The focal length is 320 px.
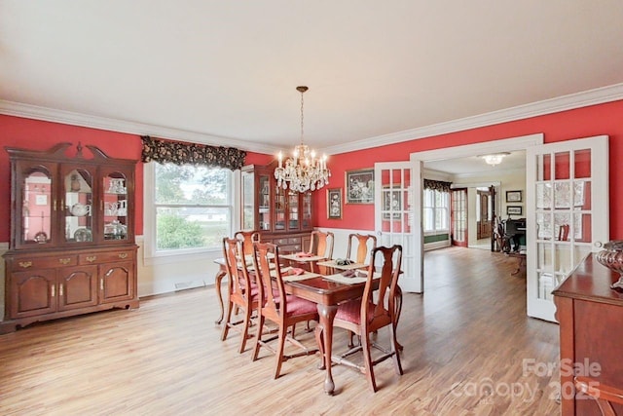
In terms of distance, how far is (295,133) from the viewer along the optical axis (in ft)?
17.1

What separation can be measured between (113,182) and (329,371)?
3672mm

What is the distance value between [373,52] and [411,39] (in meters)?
0.31

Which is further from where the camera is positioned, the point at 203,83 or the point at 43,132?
the point at 43,132

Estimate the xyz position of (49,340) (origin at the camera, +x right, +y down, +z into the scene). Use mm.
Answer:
(-2684, 1355, 3229)

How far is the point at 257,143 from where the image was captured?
5.90 meters

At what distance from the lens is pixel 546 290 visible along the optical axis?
12.2ft

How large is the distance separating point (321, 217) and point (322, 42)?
4534mm

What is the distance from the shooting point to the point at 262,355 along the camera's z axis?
2885 millimetres

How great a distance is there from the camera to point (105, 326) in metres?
3.59

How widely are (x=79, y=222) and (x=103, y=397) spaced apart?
2515 mm

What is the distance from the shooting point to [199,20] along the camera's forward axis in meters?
2.09

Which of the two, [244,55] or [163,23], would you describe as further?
[244,55]

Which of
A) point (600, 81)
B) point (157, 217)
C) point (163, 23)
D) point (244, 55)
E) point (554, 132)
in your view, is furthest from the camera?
point (157, 217)

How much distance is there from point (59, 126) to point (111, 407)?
11.8 ft

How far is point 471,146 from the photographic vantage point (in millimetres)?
4379

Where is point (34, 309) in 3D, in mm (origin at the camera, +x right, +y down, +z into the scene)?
(-3103, 1134, 3535)

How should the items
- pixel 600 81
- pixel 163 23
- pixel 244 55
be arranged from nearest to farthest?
pixel 163 23 < pixel 244 55 < pixel 600 81

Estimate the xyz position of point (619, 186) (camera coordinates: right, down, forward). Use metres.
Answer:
(3.17, -0.22, 3.25)

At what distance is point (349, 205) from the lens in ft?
20.0

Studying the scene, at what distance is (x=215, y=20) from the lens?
6.86 ft

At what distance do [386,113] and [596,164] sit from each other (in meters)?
2.27
